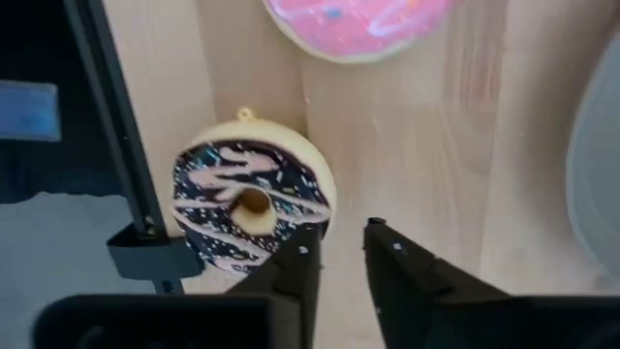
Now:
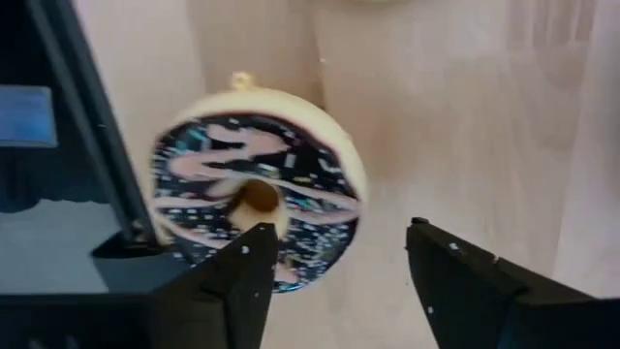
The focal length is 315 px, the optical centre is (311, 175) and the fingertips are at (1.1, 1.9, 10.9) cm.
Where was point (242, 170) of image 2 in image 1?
[244, 181]
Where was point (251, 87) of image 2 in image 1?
[252, 119]
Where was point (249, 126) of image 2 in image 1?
[251, 150]
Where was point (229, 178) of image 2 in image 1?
[232, 187]
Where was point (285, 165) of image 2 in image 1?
[276, 179]
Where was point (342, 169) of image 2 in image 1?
[317, 184]
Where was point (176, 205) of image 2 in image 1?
[191, 205]
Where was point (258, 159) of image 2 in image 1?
[256, 174]
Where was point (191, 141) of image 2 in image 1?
[207, 158]
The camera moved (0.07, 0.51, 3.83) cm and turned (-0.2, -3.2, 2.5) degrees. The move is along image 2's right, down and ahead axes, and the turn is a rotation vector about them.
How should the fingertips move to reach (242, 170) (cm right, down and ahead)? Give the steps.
Same point in image 1: (244, 181)
Lens distortion: small
Without the rotation = (244, 181) rotated by (0.2, 3.2, -2.5) degrees = (262, 182)
Shift in x = 262 - 242 = 20 px
Pixels from centre = 262 - 311 = -49 px
Depth = (focal length * move right - pixels from centre * move ahead) / shift = (315 * 0.07 - (-49) * 3.83) / 20 = (22.05 - (-187.67)) / 20 = 209.72 / 20 = 10.5 cm
Right of the camera = (x - centre x) * depth / focal length = (242 - 311) * 10.5 / 315 = -2.3 cm
Down from the camera = (y - centre y) * depth / focal length = (170 - 175) * 10.5 / 315 = -0.2 cm
Offset = (right, down, depth) - fingertips = (-2.3, -0.2, 10.5) - (1.1, 1.9, 10.9) = (-3.4, -2.1, -0.4) cm
Between the fingers? no
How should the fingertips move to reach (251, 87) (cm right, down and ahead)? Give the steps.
Same point in image 1: (252, 119)
Lens distortion: small
Without the rotation = (252, 119) rotated by (0.2, 3.2, -2.5) degrees = (268, 121)
Shift in y = 121 - 87 = 34 px
Pixels from centre = 121 - 175 = -54 px
Depth = (focal length * move down - pixels from centre * move ahead) / shift = (315 * 0.51 - (-54) * 3.83) / 34 = (160.65 - (-206.82)) / 34 = 367.47 / 34 = 10.8 cm
Right of the camera = (x - centre x) * depth / focal length = (251 - 311) * 10.8 / 315 = -2.1 cm
Down from the camera = (y - centre y) * depth / focal length = (87 - 175) * 10.8 / 315 = -3.0 cm
Offset = (right, down, depth) - fingertips = (-2.1, -3.0, 10.8) - (1.1, 1.9, 10.9) = (-3.2, -4.9, -0.1) cm
Between the fingers? no
